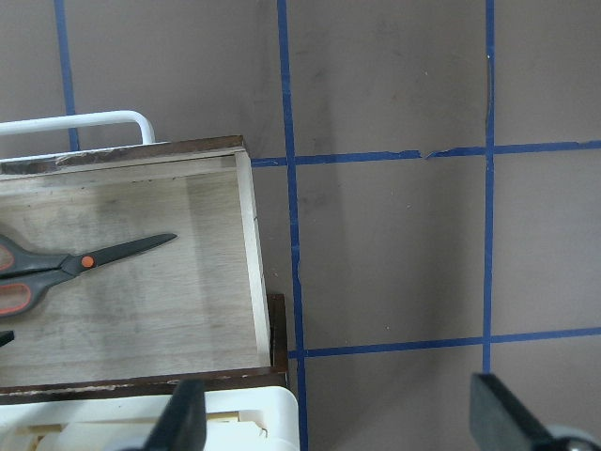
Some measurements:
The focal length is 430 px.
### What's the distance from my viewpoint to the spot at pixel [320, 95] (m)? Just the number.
0.494

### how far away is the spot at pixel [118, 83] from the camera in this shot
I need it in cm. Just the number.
48.0

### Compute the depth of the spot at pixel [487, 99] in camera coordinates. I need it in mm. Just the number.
506

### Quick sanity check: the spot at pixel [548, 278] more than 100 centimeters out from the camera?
no

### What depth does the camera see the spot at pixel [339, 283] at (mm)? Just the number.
527

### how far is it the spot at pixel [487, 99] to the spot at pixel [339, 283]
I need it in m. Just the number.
0.278

